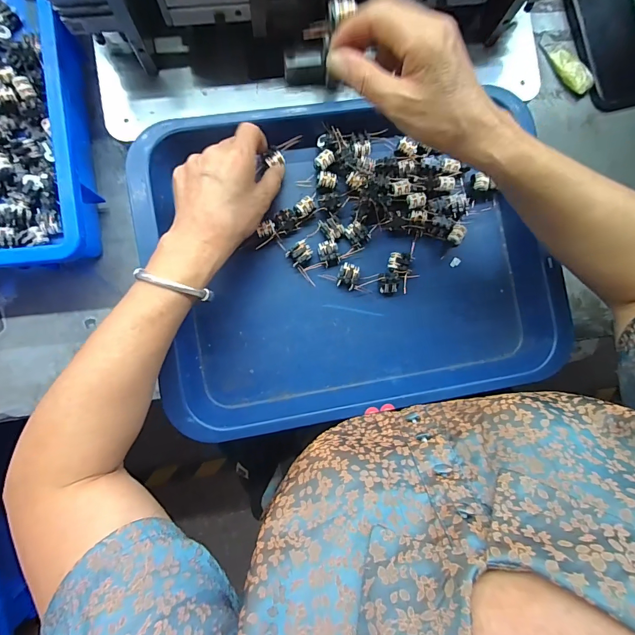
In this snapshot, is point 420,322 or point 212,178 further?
point 420,322

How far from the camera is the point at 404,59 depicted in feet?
0.78

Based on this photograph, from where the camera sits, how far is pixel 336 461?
246 mm

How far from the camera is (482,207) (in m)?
0.39

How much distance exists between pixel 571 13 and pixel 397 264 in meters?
0.39

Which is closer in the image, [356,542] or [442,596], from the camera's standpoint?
[442,596]

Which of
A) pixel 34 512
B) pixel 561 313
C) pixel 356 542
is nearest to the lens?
pixel 356 542

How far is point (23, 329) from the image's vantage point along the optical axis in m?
0.39

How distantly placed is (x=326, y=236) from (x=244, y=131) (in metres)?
0.12

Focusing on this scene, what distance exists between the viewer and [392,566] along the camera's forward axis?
0.624 feet

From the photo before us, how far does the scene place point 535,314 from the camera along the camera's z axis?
14.69 inches

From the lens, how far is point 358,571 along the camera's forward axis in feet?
0.64

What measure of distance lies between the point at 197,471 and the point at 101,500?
101.5cm

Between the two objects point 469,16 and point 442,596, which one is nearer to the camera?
point 442,596

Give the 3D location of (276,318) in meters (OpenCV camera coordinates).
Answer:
(-0.041, 0.001, 0.369)

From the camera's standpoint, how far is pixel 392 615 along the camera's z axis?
0.563 feet

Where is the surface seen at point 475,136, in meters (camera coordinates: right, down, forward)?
(0.107, -0.122, 0.250)

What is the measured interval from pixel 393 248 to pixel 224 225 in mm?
173

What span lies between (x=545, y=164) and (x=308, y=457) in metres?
0.27

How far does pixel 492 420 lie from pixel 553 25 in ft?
1.63

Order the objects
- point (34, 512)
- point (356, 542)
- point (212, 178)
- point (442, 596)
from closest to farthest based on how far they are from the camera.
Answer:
point (442, 596), point (356, 542), point (34, 512), point (212, 178)

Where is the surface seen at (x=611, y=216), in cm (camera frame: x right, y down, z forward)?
(21.0, -7.2, 26.2)

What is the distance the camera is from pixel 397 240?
37.7cm
